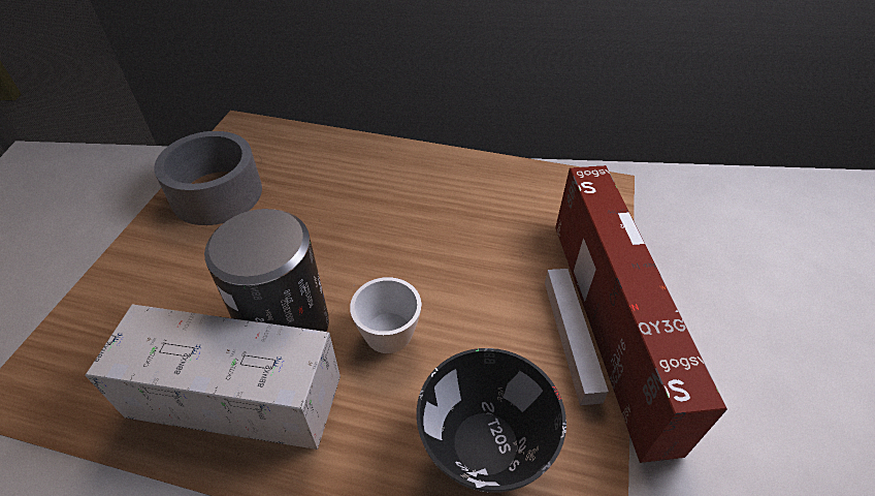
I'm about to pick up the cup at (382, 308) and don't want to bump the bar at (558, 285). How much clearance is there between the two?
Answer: about 5 in
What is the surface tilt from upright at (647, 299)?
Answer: about 90°
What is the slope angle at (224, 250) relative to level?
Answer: about 0°
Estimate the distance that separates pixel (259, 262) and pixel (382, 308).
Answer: about 5 in
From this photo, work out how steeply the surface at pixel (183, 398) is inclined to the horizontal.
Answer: about 90°
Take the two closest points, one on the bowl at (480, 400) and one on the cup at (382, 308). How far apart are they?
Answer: about 2 in
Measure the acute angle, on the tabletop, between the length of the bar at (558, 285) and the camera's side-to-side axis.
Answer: about 85°
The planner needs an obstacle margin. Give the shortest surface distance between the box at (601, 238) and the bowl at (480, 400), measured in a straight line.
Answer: about 2 in
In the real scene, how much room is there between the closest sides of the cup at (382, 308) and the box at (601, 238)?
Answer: about 6 in
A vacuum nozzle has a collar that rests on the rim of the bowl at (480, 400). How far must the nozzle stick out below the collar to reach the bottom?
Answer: about 2 in
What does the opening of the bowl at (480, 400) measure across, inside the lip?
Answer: about 4 in
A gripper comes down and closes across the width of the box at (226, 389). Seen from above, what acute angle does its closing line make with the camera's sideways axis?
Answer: about 81°
